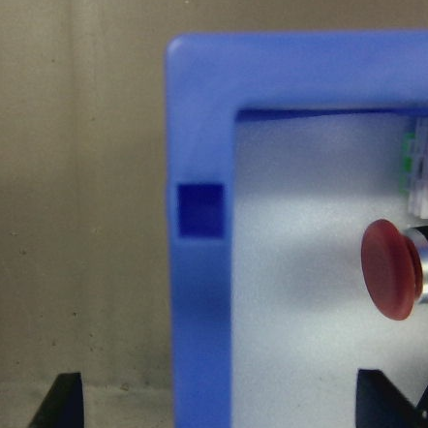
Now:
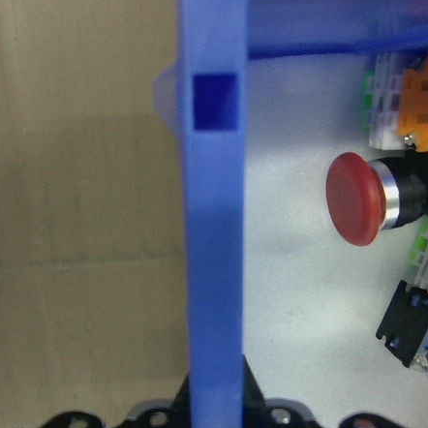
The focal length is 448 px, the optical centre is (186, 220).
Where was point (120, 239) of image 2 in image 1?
hidden
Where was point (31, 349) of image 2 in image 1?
out of view
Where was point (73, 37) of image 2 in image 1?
hidden
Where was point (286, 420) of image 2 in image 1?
on the gripper
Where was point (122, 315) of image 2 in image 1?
out of view
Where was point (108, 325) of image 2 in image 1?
out of view
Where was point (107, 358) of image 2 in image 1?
out of view
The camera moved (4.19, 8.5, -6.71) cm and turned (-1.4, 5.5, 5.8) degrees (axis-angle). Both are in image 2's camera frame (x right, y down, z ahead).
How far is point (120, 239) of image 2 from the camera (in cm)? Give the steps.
Match in image 1: hidden, so can't triangulate
Estimated depth ~ 31.3 cm
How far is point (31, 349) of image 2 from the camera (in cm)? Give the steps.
Match in image 1: out of view, so can't triangulate
Estimated depth ~ 33.0 cm
